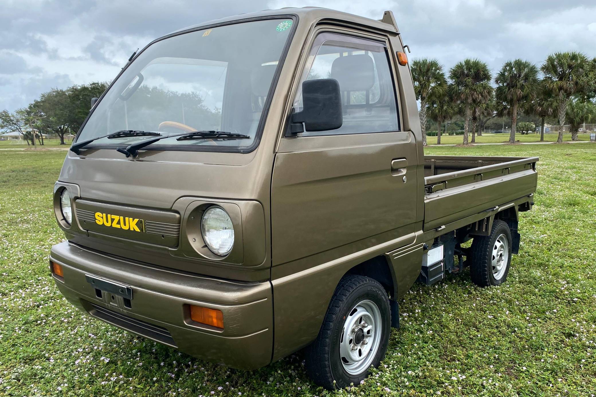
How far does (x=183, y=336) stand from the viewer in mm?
2355

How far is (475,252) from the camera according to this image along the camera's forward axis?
4.76 meters

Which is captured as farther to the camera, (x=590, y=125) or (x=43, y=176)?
(x=590, y=125)

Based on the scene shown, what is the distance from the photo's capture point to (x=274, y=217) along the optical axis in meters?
2.26

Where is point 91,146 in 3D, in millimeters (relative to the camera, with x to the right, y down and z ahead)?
(-1362, -342, 2912)

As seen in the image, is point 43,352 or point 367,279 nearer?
point 367,279

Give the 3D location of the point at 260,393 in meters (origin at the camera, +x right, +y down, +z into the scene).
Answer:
(-0.25, 1.31, 2.95)

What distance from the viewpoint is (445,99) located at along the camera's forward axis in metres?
46.5

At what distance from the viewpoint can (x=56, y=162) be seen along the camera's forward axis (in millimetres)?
25141

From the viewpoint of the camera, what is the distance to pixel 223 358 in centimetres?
232

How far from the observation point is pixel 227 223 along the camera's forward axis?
7.22 feet

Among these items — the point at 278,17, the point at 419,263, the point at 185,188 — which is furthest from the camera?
the point at 419,263

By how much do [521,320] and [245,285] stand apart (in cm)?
307

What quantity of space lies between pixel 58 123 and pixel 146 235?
74.0m

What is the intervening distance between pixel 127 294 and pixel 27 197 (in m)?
11.4

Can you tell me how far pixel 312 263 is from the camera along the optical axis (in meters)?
2.53

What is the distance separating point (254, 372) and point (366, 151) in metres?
1.77

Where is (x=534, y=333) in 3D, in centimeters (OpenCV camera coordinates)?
(206, 118, 384)

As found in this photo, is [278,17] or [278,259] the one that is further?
[278,17]

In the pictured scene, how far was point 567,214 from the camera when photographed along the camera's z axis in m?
8.52

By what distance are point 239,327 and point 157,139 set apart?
1.16 meters

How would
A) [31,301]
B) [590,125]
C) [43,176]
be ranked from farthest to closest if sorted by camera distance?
[590,125]
[43,176]
[31,301]

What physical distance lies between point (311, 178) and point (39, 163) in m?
26.3
